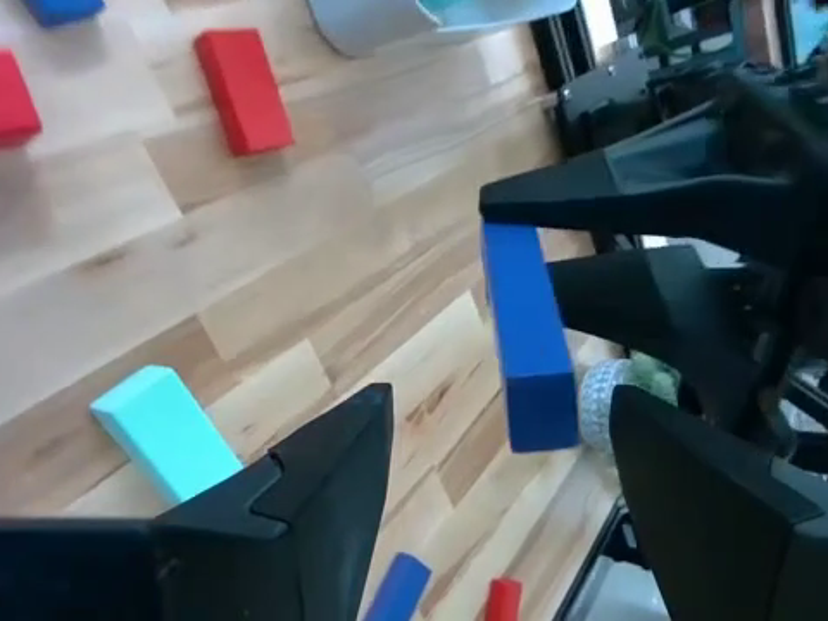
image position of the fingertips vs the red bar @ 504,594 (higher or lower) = Higher.
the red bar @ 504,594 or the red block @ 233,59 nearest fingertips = The red block.
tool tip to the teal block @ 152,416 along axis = 4.4 inches.
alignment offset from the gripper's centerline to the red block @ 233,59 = 5.0 inches left / 3.2 inches up.
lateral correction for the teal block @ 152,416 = 5.6 inches left.
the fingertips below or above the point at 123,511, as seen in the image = Above.
